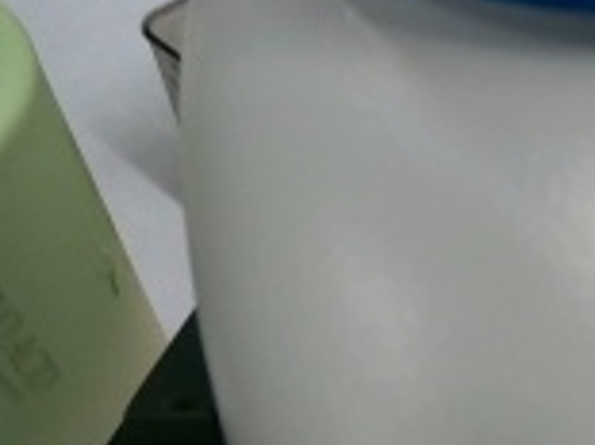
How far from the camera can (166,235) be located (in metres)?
0.39

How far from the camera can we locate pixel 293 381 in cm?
6.8

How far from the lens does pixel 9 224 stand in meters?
0.18

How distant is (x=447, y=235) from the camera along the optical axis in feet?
0.21

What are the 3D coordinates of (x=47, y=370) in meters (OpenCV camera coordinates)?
(-0.061, 0.037, 0.219)

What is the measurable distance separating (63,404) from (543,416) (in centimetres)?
19.3

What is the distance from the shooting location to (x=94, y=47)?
474 millimetres

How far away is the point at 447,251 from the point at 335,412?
0.01m

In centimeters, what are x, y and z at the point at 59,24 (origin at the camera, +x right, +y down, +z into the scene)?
(-12.6, -10.7, 48.8)

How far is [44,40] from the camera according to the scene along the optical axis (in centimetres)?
48.2

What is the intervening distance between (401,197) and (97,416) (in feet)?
0.65

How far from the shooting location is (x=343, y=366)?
66 mm

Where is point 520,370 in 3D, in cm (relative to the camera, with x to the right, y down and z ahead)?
(1.7, 1.1, 6.1)

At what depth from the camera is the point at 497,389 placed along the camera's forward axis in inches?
2.39

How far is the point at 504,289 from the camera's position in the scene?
0.206 feet
